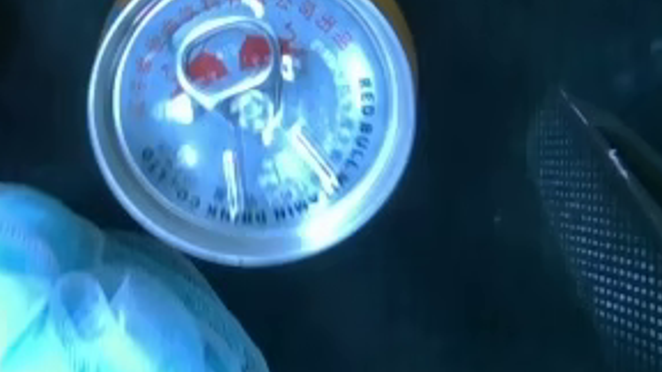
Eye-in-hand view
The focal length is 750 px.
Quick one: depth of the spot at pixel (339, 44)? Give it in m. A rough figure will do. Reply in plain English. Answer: The spot at pixel (339, 44) appears at a camera distance of 0.13m.
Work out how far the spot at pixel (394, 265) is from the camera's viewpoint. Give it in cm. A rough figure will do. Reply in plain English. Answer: The camera is separated from the spot at pixel (394, 265) by 24cm.
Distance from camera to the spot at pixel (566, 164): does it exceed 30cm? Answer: no
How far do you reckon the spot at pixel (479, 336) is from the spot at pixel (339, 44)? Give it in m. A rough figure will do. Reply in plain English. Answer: The spot at pixel (479, 336) and the spot at pixel (339, 44) are 0.15m apart.
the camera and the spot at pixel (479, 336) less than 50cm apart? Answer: yes
